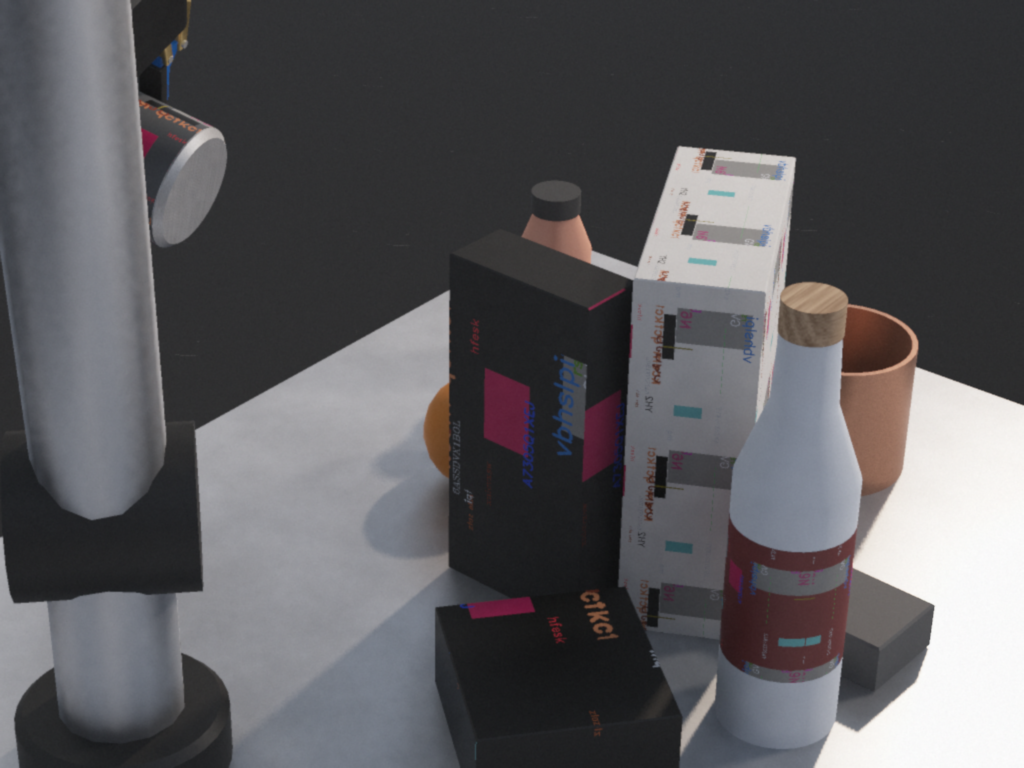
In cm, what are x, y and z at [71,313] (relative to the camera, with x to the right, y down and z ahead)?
(-17.3, -2.8, 87.6)

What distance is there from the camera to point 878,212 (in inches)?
121.30

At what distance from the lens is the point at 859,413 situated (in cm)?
124.6

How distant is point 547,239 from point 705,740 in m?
0.369

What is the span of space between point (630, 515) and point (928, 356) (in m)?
1.666

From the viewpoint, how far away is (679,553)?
3.712ft

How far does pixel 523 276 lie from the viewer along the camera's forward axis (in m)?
1.091

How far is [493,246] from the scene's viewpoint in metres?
1.119

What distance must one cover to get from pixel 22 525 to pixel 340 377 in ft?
1.485

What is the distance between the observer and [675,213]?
44.21 inches

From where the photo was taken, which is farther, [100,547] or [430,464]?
[430,464]

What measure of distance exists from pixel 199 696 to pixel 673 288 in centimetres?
29.6

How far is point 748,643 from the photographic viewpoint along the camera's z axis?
105.5cm

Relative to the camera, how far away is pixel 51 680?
41.68 inches

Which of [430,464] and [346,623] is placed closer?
[346,623]

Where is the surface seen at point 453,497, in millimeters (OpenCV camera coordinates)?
(-31, 60, 1181)

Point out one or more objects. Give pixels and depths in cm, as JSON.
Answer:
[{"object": "box", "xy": [554, 684], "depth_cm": 104.2}]

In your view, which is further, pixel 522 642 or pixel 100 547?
pixel 522 642
